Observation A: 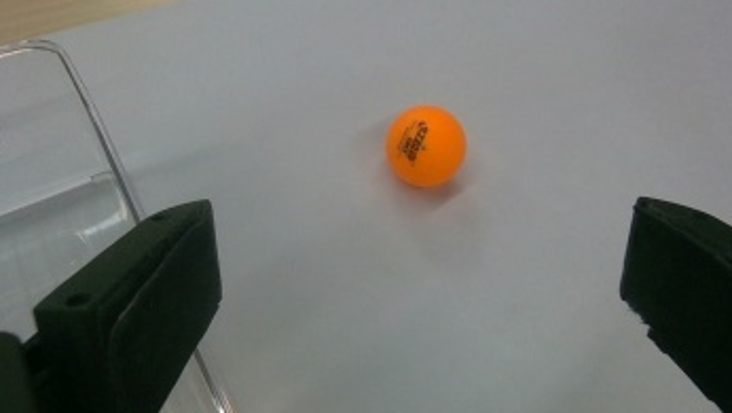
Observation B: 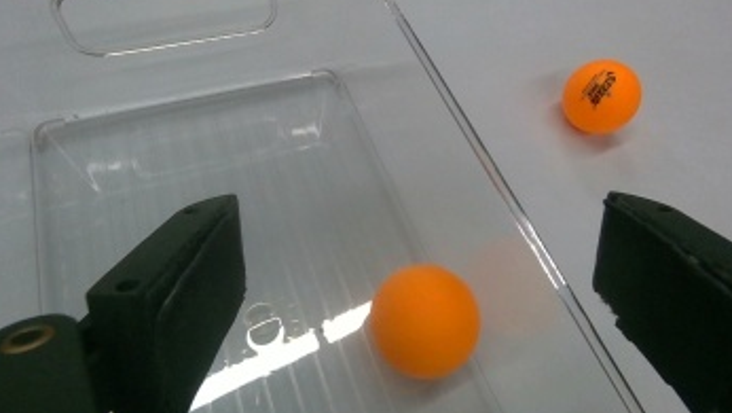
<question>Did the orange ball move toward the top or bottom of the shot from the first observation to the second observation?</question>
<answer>bottom</answer>
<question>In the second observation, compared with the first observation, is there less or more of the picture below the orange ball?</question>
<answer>less</answer>
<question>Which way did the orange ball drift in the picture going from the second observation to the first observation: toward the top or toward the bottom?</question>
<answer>toward the top</answer>
